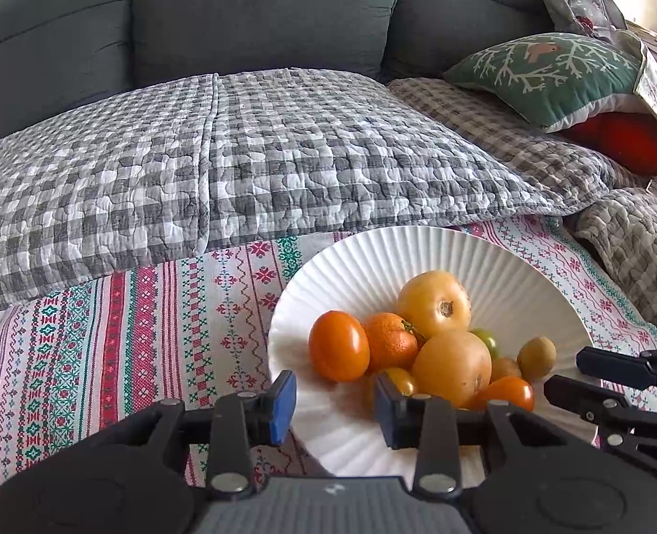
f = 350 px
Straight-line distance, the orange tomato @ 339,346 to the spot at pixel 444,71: 31.0 in.
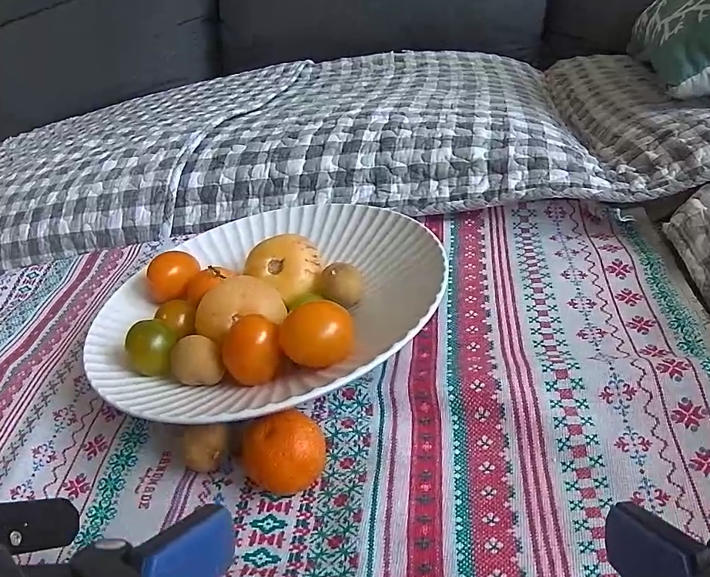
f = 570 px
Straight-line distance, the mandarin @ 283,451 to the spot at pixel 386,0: 31.9 in.
